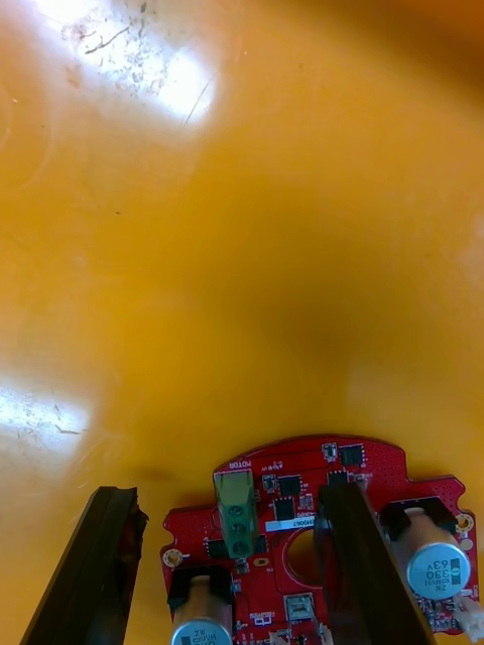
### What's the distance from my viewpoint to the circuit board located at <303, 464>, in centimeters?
11.0 centimeters

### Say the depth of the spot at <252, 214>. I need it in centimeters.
9.2 centimeters

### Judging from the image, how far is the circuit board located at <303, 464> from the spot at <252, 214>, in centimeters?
6.9 centimeters

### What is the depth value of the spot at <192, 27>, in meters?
0.080 meters

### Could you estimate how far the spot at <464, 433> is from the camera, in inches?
4.4 inches

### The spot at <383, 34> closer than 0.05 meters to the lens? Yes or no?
No

